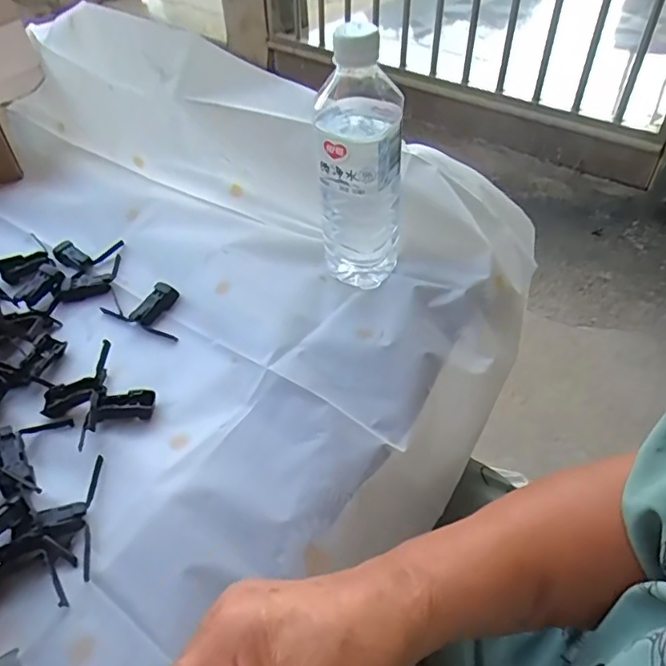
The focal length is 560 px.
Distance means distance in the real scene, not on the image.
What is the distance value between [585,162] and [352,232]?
1330 mm

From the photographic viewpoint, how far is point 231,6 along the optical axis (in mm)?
2191

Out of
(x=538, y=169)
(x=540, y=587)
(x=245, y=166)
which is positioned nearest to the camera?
(x=540, y=587)

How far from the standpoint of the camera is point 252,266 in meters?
0.504

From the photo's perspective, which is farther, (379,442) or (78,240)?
(78,240)

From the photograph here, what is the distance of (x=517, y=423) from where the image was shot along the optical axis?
3.278ft

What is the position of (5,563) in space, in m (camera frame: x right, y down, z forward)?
(-0.202, 0.142, 0.345)

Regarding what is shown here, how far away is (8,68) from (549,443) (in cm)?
96.0

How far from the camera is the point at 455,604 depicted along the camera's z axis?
240 mm

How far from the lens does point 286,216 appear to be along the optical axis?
1.890 feet

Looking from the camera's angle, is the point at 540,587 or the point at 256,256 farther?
the point at 256,256

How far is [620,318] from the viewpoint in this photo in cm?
121.0

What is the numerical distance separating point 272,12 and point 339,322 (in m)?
2.016

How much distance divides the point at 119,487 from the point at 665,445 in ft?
1.098

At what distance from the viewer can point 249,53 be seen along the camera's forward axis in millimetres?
2267

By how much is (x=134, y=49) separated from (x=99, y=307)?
0.854 feet

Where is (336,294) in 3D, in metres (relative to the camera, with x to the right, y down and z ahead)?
(0.003, -0.035, 0.505)

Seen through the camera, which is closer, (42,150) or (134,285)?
(134,285)

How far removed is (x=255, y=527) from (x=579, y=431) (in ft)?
2.650

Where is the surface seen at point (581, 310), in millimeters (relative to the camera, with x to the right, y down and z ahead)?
(550, -51, 1239)

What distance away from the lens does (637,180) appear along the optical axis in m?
1.497

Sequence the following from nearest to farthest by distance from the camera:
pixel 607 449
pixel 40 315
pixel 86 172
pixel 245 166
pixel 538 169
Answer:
pixel 40 315, pixel 245 166, pixel 86 172, pixel 607 449, pixel 538 169

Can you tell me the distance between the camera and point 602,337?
1174mm
